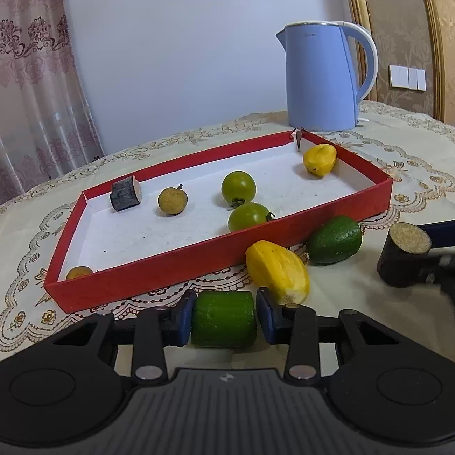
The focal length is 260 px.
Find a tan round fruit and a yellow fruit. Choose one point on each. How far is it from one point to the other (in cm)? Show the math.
Tan round fruit: pixel (173, 200), depth ≈ 26.2 cm
Yellow fruit: pixel (274, 267), depth ≈ 16.1 cm
Offset across the image ≈ 10.1 cm
Depth offset = 26.2 - 16.1 = 10.1 cm
Total distance = √(offset across the image² + depth offset²) = √(10.1² + 10.1²) = 14.3 cm
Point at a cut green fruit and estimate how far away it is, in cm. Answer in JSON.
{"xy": [223, 321], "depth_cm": 12.7}
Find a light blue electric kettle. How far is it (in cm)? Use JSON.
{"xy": [324, 97], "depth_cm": 43.5}
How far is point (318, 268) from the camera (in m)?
0.186
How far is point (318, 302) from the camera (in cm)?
16.2
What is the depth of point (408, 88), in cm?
72.9
